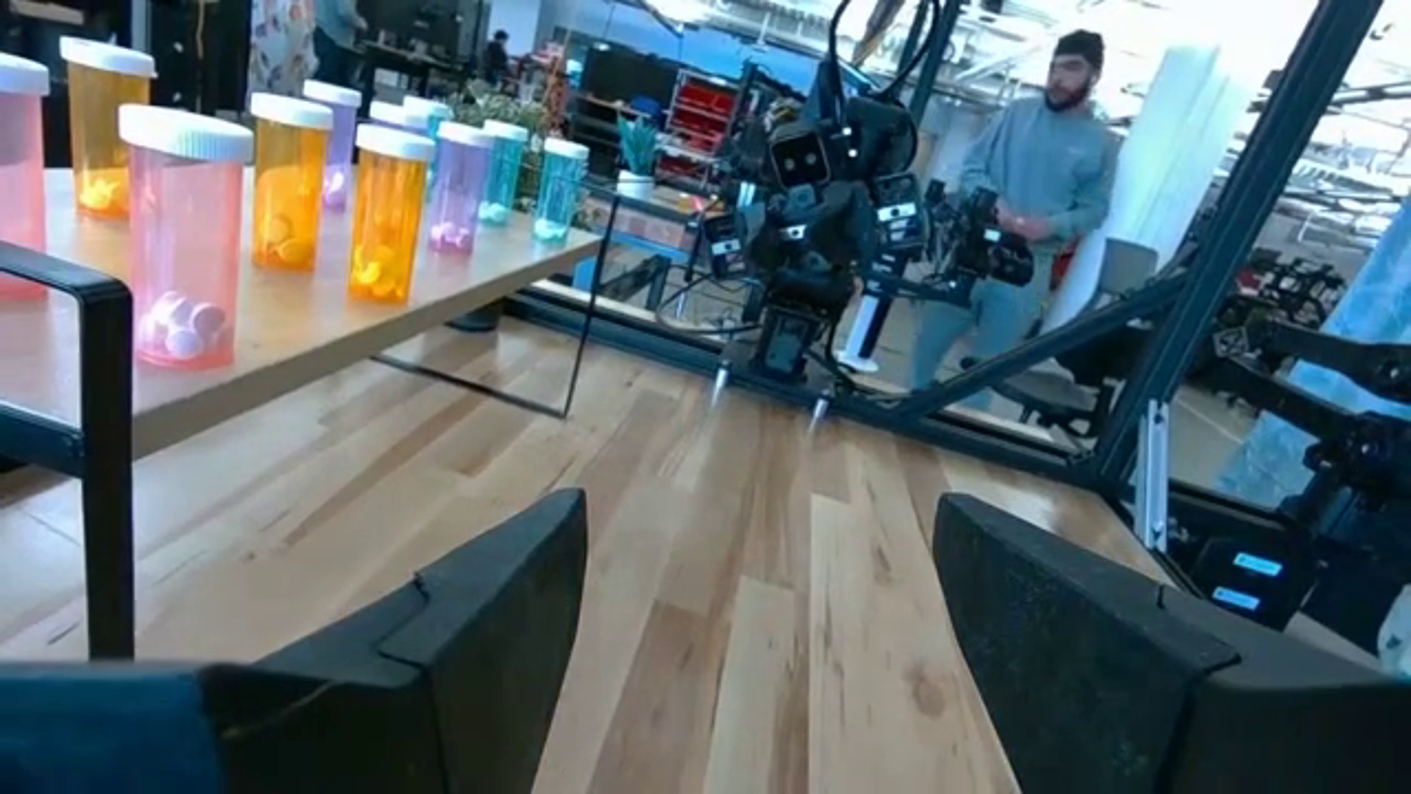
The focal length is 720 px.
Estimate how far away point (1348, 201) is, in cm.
311.0
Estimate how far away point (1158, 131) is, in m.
3.725
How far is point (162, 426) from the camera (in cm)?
16.8
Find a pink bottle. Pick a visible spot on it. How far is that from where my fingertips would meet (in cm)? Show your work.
Where the fingertips would meet: at (776, 528), depth: about 11.0 cm
Pink bottle: at (192, 151), depth: about 16.7 cm
Ahead = object depth - fingertip depth = 16.7 - 11.0 = 5.7 cm
Right of the fingertips: about -13.2 cm
Down from the fingertips: about -7.9 cm
Distance = sqrt(ahead^2 + right^2 + down^2) = sqrt(5.7^2 + (-13.2)^2 + (-7.9)^2) = 16.4 cm
